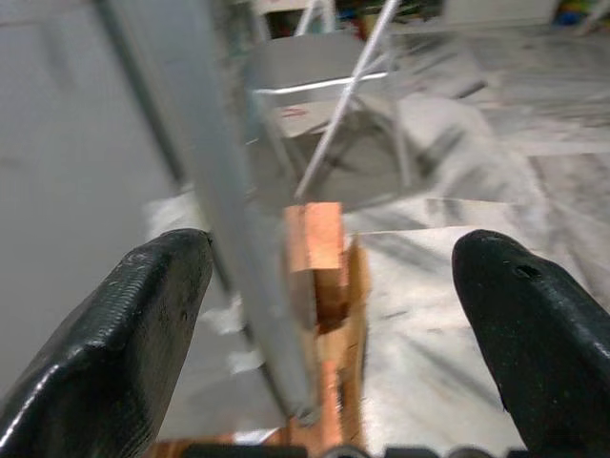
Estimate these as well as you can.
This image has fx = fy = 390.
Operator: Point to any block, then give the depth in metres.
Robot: 315,239, 0.830 m
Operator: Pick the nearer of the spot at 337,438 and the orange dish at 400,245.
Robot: no orange dish visible
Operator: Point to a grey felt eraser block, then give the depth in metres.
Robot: not in view
